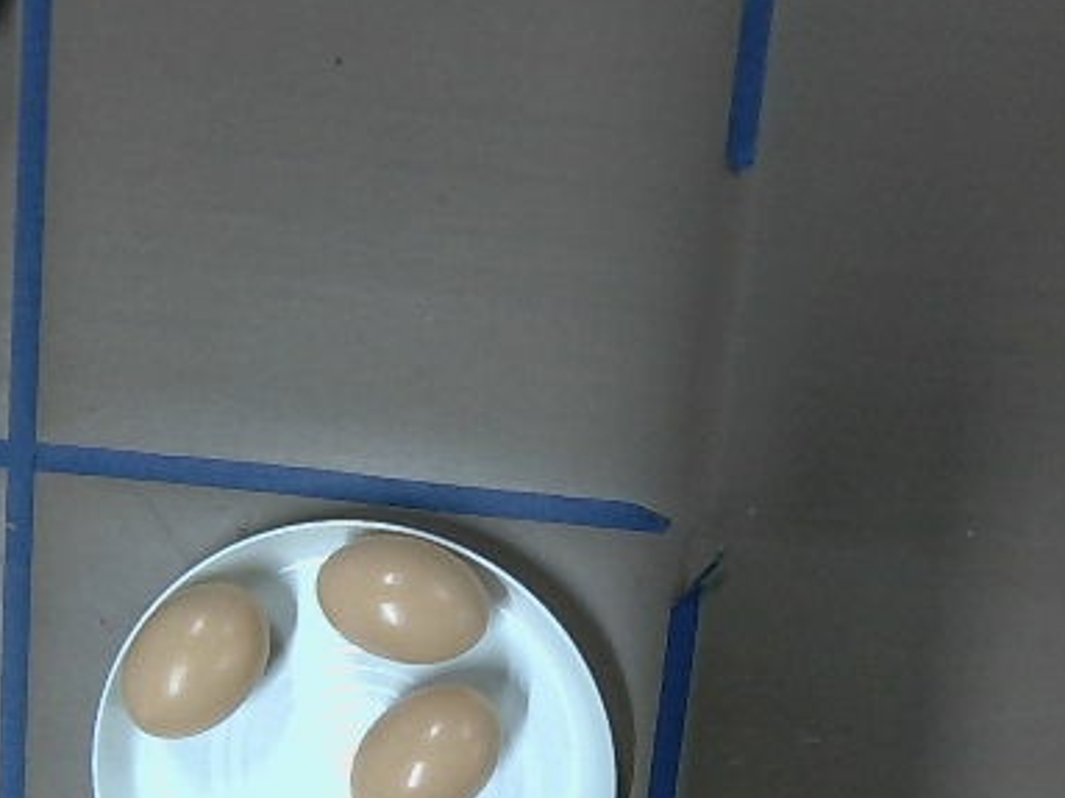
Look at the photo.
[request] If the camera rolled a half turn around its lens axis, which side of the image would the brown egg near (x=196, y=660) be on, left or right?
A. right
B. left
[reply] A. right
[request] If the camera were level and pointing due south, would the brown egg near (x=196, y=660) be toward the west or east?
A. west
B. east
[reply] B. east
